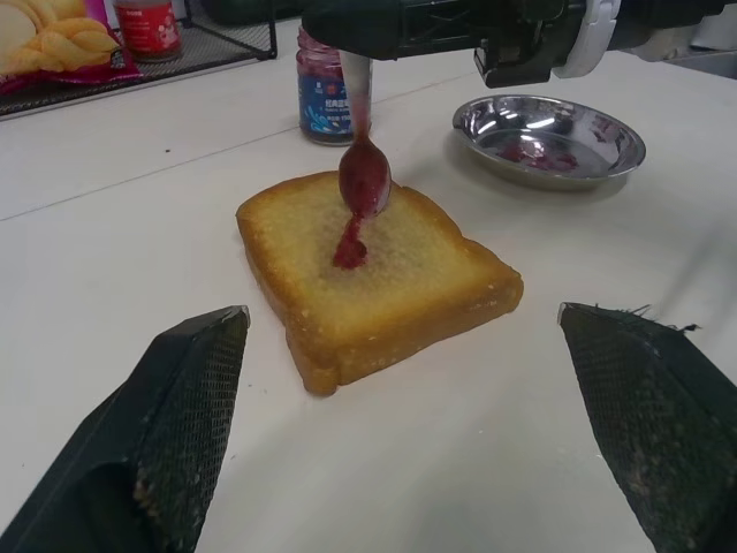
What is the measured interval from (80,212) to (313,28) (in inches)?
7.60

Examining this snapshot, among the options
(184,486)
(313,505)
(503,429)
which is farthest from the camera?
(503,429)

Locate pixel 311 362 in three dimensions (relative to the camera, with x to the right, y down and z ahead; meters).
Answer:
(-0.022, 0.032, 0.180)

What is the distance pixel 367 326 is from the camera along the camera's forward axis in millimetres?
191

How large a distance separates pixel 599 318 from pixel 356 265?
0.472ft

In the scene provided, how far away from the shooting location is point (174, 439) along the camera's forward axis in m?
0.066

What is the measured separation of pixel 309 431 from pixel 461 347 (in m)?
0.080

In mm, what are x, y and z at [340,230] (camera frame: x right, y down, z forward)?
(-15, -27, 242)

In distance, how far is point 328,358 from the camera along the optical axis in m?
0.181

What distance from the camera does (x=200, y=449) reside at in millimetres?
75

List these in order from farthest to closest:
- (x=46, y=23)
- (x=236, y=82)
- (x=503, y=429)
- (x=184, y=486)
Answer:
(x=236, y=82)
(x=46, y=23)
(x=503, y=429)
(x=184, y=486)

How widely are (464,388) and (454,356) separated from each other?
1.8 centimetres

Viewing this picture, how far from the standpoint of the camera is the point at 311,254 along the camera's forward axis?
227mm

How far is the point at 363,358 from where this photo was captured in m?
0.188

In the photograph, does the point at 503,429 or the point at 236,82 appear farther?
the point at 236,82

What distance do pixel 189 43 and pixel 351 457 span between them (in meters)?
0.562

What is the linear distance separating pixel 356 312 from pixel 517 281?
80mm

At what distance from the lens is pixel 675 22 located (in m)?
0.182

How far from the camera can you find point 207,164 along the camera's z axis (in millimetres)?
331

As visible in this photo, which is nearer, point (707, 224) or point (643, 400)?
point (643, 400)

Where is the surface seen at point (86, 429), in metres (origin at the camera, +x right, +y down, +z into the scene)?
(-0.038, 0.020, 0.061)

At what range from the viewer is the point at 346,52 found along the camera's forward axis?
19.8 centimetres

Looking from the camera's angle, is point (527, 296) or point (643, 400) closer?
point (643, 400)
